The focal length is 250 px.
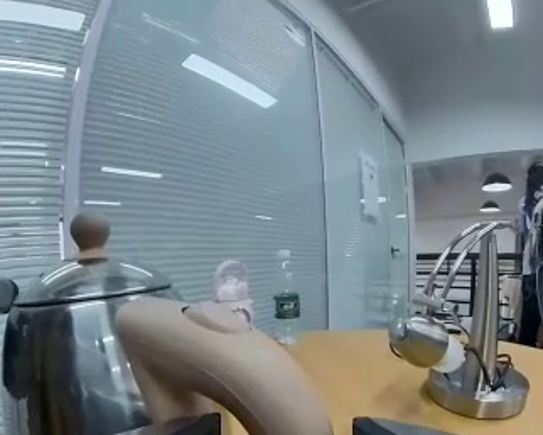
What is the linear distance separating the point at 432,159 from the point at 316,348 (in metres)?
3.08

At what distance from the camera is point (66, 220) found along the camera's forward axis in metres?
0.51

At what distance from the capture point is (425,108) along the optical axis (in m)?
2.93

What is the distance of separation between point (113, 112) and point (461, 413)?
0.94 m

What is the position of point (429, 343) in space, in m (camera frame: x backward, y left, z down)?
(-0.210, -0.163, 0.120)

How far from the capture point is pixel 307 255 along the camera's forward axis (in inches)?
46.09

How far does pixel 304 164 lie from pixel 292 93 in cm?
35.6

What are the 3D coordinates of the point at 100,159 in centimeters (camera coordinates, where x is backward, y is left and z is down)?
(-59.4, 42.2, -16.4)

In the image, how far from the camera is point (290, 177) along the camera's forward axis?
3.760 feet

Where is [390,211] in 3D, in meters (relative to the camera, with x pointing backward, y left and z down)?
(-2.202, -1.059, -0.088)

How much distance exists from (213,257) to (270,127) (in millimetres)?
608

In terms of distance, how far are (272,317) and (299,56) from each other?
1337 millimetres

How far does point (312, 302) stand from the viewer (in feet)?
3.82

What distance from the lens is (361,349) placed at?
1.583 feet

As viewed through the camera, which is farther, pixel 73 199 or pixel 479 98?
pixel 479 98

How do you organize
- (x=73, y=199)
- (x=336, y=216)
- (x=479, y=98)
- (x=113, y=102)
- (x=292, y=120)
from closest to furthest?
1. (x=73, y=199)
2. (x=113, y=102)
3. (x=292, y=120)
4. (x=336, y=216)
5. (x=479, y=98)

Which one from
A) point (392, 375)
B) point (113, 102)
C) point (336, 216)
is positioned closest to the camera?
point (392, 375)

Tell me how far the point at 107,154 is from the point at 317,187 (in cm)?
94.5

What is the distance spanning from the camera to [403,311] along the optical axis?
2.44 meters

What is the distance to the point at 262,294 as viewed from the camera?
3.050 feet

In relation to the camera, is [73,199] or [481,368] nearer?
[481,368]

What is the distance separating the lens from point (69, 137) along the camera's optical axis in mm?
541
